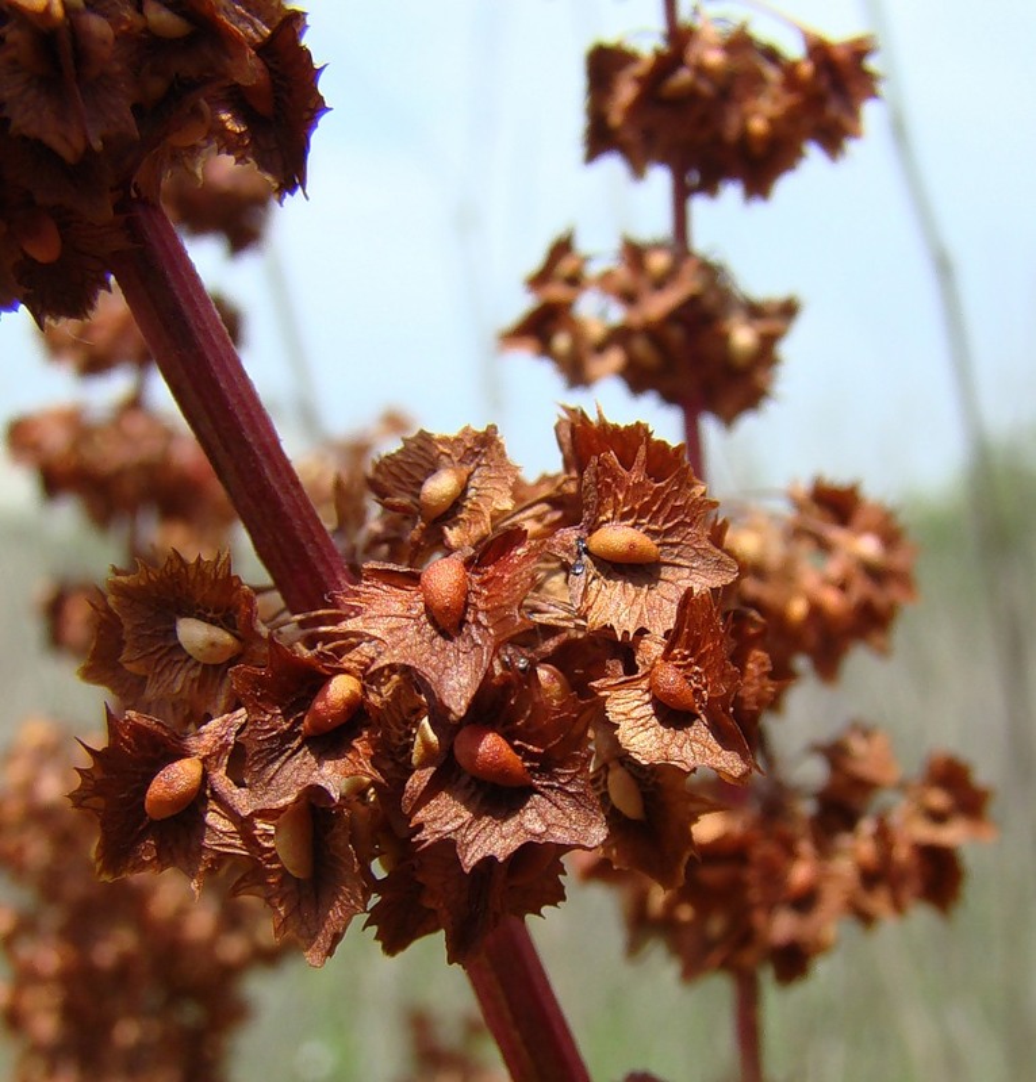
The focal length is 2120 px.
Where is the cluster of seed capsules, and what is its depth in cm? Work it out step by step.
Position in the image: (442, 697)
Edges: (80, 805), (751, 610)
Size in pixels = √((751 - 80)² + (805 - 610)²) = 699 px
Real size ≈ 2.2 cm
Depth = focal length × real size / size in pixels = 2120 × 2.2 / 699 = 6.7 cm
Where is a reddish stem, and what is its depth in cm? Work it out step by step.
Position in the image: (226, 411)
Edges: (125, 208), (323, 606)
Size in pixels = √((323 - 125)² + (606 - 208)²) = 445 px
Real size ≈ 1.4 cm
Depth = focal length × real size / size in pixels = 2120 × 1.4 / 445 = 6.7 cm
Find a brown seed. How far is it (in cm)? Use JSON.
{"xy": [490, 758], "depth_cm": 6.3}
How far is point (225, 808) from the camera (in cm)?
6.6
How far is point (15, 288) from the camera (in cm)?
6.4
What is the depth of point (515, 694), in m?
0.064
